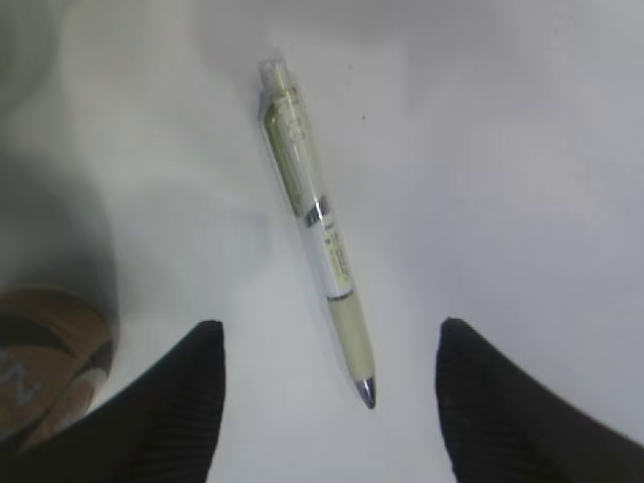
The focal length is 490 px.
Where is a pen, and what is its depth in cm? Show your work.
Position in the image: (285, 121)
Edge pixels: (267, 60), (364, 402)
Size in pixels = sqrt((364 - 267)^2 + (402 - 60)^2) = 355 px
True size ≈ 14.7 cm
Distance from the camera = focal length * true size / size in pixels = 490 * 14.7 / 355 = 20.3 cm
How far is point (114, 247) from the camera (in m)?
0.201
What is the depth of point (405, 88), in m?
0.192
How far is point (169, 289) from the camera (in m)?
0.205
